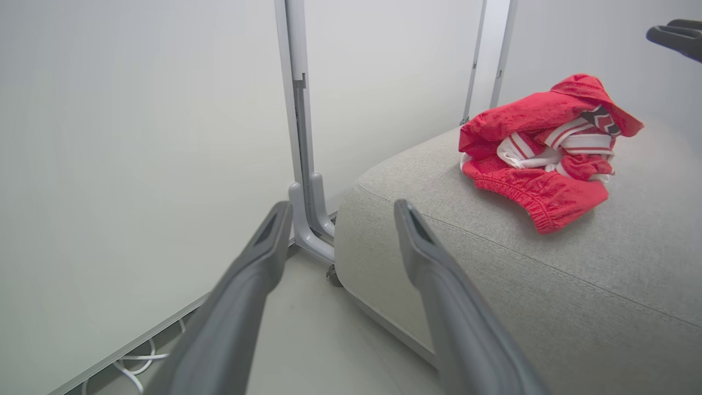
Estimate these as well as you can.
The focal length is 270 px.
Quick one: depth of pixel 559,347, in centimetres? About 27.5 cm.
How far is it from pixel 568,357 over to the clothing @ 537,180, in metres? About 0.194 m.
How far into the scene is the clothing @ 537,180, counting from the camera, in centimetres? About 31.5 cm.
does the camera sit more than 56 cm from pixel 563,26 Yep.
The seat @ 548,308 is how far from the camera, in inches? About 11.0 in.
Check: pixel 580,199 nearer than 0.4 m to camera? Yep.
